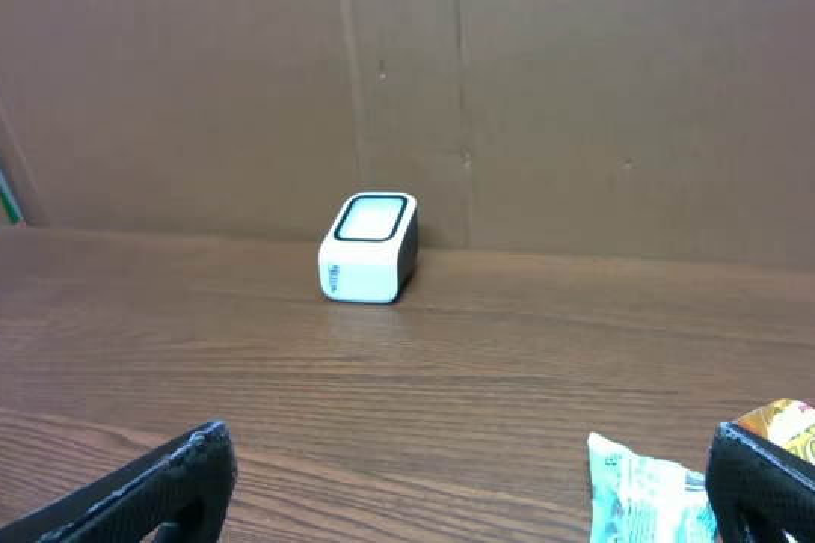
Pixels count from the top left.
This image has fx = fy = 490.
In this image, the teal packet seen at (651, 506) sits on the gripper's right.
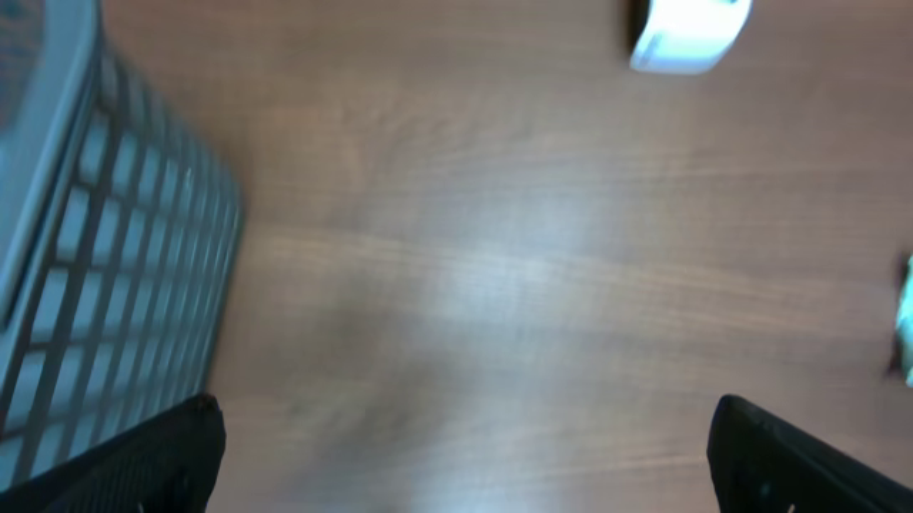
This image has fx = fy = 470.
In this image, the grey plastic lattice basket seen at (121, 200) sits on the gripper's left.
